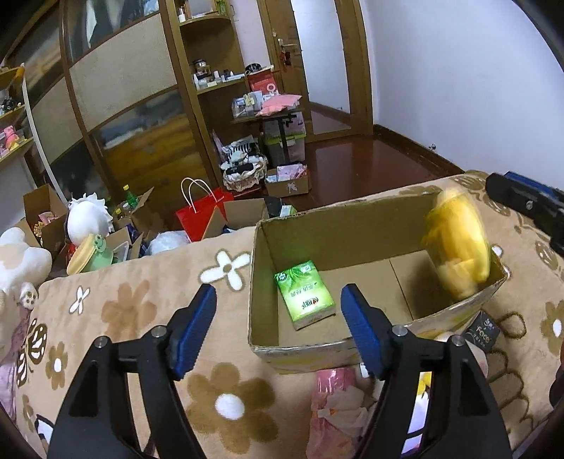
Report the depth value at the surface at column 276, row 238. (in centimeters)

It's 25.5 centimeters away.

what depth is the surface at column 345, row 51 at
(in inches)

Close to 52.5 inches.

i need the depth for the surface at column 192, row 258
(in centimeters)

Looks like 37.3 centimeters.

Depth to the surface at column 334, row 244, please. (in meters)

I'd say 0.264 meters.

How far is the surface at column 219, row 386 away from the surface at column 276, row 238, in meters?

About 0.194 meters apart.

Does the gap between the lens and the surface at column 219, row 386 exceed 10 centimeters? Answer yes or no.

Yes.

